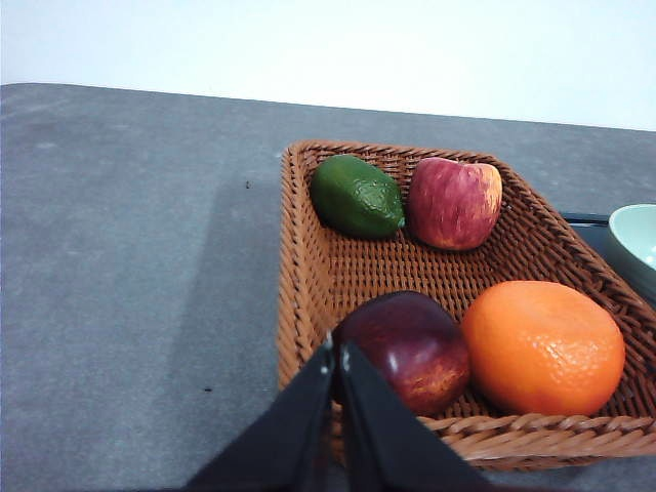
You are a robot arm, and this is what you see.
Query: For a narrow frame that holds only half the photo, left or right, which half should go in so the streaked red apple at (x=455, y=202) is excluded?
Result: left
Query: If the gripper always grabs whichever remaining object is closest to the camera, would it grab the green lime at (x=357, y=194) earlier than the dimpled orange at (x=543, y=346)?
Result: no
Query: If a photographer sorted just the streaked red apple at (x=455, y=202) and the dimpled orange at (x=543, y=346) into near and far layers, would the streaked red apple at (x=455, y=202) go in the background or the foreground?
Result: the background
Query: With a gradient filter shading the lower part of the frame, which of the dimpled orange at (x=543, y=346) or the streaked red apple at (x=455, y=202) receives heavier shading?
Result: the dimpled orange
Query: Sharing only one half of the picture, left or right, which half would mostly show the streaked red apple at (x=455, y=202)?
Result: right
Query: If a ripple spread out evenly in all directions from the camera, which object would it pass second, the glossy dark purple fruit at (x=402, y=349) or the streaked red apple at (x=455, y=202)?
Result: the streaked red apple
